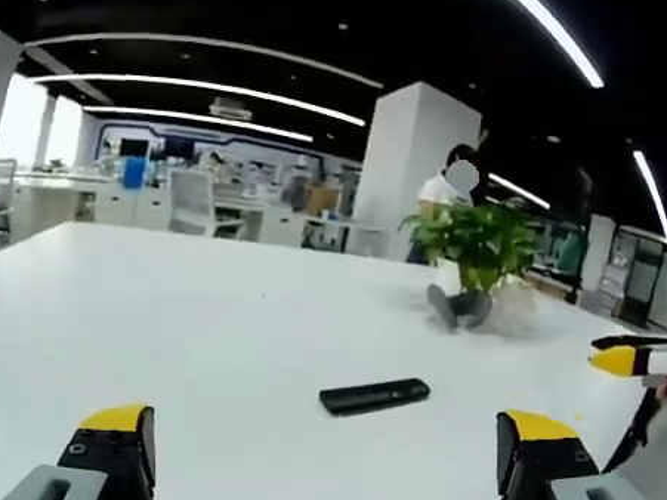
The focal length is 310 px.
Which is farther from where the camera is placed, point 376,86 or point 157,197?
point 376,86

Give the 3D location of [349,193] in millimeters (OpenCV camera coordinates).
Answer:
(258, -898, 4899)

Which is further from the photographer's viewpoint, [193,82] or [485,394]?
[193,82]

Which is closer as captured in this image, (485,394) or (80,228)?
(485,394)

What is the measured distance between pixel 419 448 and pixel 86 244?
0.88 meters

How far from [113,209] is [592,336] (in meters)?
3.07

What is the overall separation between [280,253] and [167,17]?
2.96m

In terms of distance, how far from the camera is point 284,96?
14.561 ft

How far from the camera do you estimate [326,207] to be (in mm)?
3147

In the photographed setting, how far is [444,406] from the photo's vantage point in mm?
354

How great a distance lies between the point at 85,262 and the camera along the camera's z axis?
21.38 inches

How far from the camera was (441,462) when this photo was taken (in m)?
0.25

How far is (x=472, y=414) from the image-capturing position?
339mm

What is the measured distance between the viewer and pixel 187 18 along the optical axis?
220.9 centimetres

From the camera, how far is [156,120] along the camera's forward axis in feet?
15.45

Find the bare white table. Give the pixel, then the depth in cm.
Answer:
[212,336], 41.9 cm

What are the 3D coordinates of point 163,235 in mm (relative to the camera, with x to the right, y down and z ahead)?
(-574, -49, 947)

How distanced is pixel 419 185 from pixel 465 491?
3025mm
